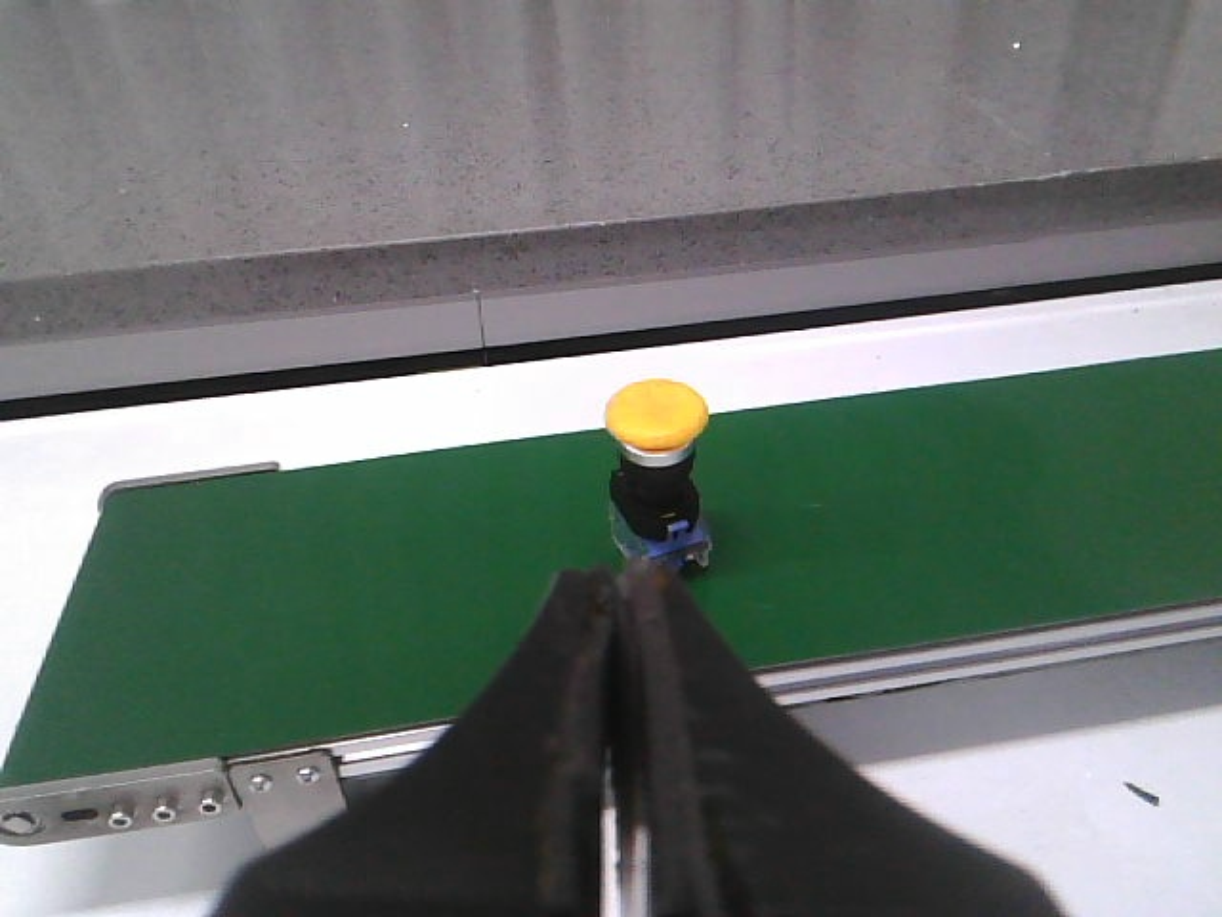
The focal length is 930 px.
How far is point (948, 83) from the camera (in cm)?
73.2
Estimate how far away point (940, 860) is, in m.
0.062
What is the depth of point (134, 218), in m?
0.582
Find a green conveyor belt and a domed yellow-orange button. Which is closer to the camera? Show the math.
Green conveyor belt: at (260, 612), depth ≈ 36.7 cm
Domed yellow-orange button: at (655, 415), depth ≈ 32.2 cm
Compare the depths: 32.2 < 36.7
Closer: domed yellow-orange button
